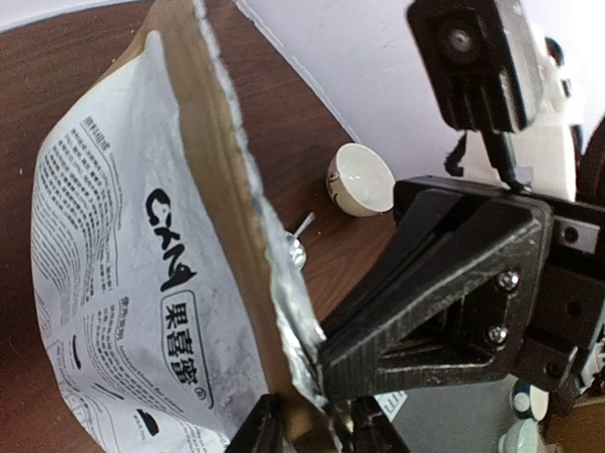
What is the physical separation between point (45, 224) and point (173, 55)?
0.395 feet

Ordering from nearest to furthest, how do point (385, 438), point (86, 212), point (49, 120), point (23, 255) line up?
point (385, 438), point (86, 212), point (23, 255), point (49, 120)

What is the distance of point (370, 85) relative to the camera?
1.972 ft

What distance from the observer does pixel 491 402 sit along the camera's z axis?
20.59 inches

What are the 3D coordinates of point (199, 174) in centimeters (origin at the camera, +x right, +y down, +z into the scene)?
(-3.3, -1.7, 10.2)

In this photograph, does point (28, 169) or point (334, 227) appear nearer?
point (28, 169)

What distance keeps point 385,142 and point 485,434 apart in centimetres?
61.3

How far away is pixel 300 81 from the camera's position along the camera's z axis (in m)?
0.603

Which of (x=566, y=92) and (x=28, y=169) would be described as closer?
(x=566, y=92)

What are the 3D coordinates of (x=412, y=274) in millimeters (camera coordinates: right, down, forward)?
(30, 13, 88)

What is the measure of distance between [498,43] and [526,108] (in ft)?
0.070

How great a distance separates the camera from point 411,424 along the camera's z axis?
1.364 feet

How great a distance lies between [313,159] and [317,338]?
472mm

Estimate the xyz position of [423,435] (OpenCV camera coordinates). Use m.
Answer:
(0.184, 0.321, 0.418)

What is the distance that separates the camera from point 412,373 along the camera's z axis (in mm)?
87

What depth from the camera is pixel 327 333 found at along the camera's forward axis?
0.084 meters

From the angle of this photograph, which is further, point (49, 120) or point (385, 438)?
point (49, 120)

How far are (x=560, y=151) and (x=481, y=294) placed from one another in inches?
2.41

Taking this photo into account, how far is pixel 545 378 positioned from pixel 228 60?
0.602m

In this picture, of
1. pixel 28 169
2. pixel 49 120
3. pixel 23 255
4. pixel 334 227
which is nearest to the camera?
pixel 23 255

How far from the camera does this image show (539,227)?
0.084 meters

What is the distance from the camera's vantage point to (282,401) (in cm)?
8.5

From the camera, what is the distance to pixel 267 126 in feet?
1.677
